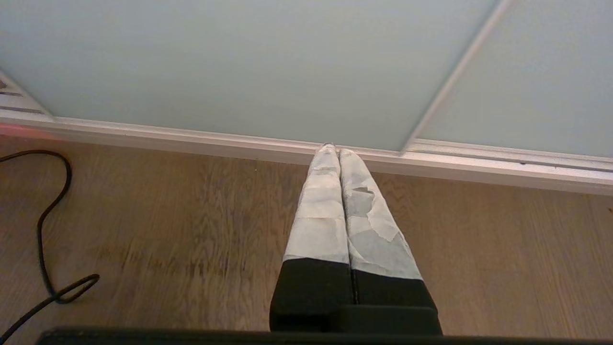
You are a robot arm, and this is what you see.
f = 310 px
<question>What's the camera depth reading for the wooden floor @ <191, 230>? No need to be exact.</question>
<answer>Around 713 millimetres</answer>
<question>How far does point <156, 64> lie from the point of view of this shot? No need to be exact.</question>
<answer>Around 548 millimetres</answer>
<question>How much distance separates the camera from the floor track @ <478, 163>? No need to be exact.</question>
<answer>Around 785 millimetres</answer>
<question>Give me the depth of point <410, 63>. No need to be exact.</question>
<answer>Around 513 millimetres</answer>
